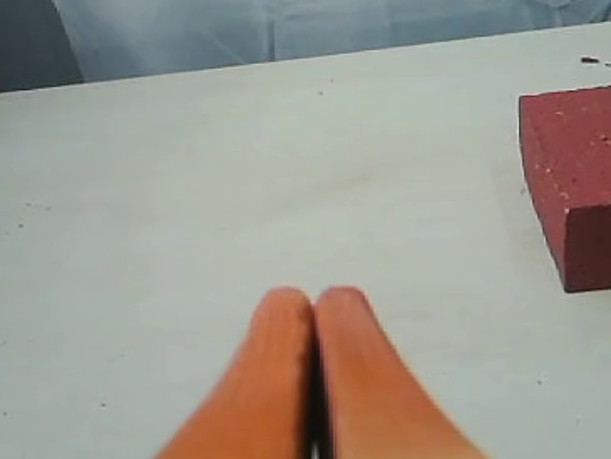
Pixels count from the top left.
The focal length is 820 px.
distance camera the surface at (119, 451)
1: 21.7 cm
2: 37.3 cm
2
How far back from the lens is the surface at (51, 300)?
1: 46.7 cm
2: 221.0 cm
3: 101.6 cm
1
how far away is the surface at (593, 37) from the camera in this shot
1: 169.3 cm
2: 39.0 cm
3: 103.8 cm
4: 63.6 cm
4
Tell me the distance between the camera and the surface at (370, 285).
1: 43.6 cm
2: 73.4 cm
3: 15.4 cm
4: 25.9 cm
1
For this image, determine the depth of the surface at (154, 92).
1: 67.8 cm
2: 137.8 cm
1
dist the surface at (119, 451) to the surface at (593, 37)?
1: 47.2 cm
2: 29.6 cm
1
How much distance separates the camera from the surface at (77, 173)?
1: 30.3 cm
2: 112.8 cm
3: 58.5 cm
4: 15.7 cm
3
